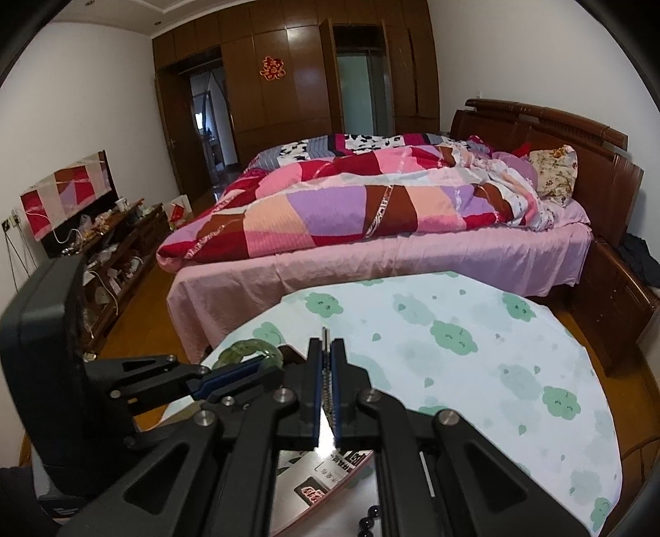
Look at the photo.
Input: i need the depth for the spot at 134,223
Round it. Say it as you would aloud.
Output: One hundred fifty-nine centimetres.
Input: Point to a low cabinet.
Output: 116,248
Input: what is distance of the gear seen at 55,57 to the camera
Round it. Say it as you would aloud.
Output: Gear not found.
